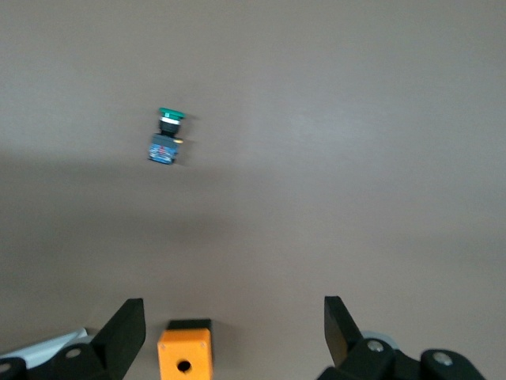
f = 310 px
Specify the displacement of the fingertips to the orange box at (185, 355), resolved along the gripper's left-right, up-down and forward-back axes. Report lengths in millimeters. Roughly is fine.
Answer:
Move the gripper 90 mm to the left, 216 mm down and 265 mm forward.
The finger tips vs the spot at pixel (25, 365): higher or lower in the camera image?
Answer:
In the camera image, the finger tips appear higher than the spot at pixel (25, 365).
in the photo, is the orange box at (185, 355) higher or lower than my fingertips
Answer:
The orange box at (185, 355) is lower in the photo.
